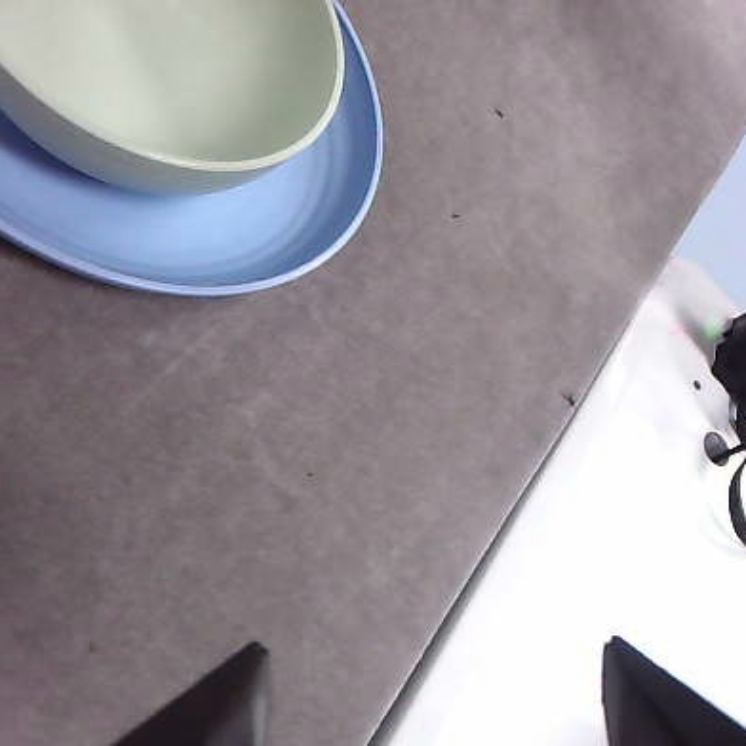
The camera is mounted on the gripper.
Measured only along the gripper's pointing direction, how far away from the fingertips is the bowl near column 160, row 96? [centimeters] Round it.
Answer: It's 27 cm.
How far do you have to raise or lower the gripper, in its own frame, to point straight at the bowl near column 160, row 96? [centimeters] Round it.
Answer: It's 9 cm up.
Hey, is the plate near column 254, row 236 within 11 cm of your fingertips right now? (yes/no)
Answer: No.
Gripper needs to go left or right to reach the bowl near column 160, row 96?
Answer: The bowl near column 160, row 96? left.
